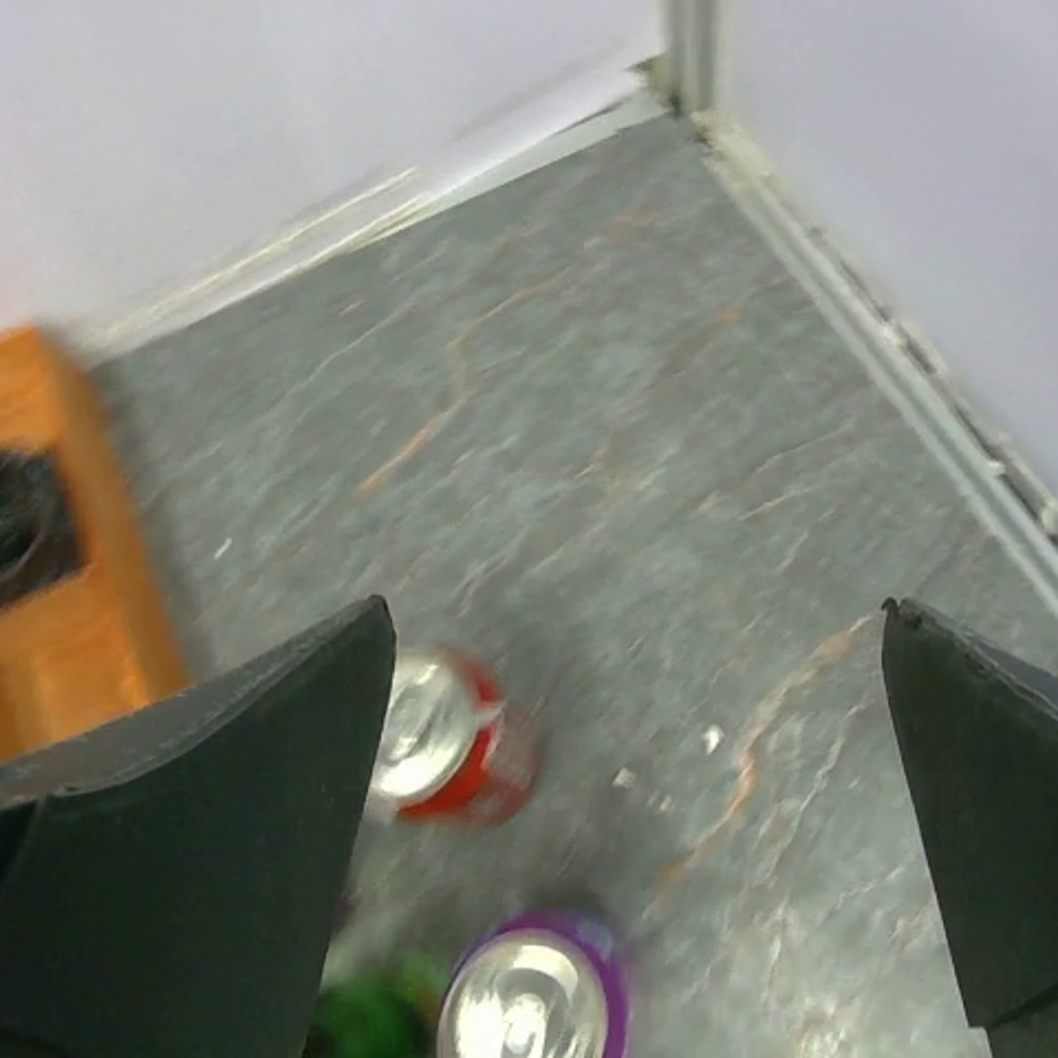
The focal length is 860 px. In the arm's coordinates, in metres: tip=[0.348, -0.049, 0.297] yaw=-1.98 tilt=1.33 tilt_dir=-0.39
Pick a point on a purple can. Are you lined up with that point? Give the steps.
Purple can: pixel (541, 986)
Going straight down, the gripper lands at: (684, 824)
Offset right in the image ≈ -0.046 m
Offset up in the image ≈ -0.063 m
Image right, in the arm's axes = (cos(yaw), sin(yaw)) = (cos(-1.98), sin(-1.98)) = (-0.398, -0.917)
Image up, in the arm's axes = (-sin(yaw), cos(yaw)) = (0.917, -0.398)
Move = offset right * image right + offset up * image up = -0.046 * (-0.398, -0.917) + (-0.063) * (0.917, -0.398) = (-0.039, 0.067) m
Goal = tip + move = (0.348, -0.049) + (-0.039, 0.067) = (0.309, 0.018) m
Distance to move = sqrt((-0.039)^2 + 0.067^2) = 0.078 m
Lined up (within 0.02 m)? 0.078 >= 0.02, so no
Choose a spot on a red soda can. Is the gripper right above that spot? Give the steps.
Red soda can: pixel (457, 754)
Going straight down, the gripper lands at: (684, 824)
Offset right in the image ≈ -0.079 m
Offset up in the image ≈ 0.012 m
Image right, in the arm's axes = (cos(yaw), sin(yaw)) = (cos(-1.98), sin(-1.98)) = (-0.398, -0.917)
Image up, in the arm's axes = (-sin(yaw), cos(yaw)) = (0.917, -0.398)
Move = offset right * image right + offset up * image up = -0.079 * (-0.398, -0.917) + 0.012 * (0.917, -0.398) = (0.042, 0.068) m
Goal = tip + move = (0.348, -0.049) + (0.042, 0.068) = (0.390, 0.019) m
Distance to move = sqrt(0.042^2 + 0.068^2) = 0.080 m
Lined up (within 0.02 m)? 0.080 >= 0.02, so no
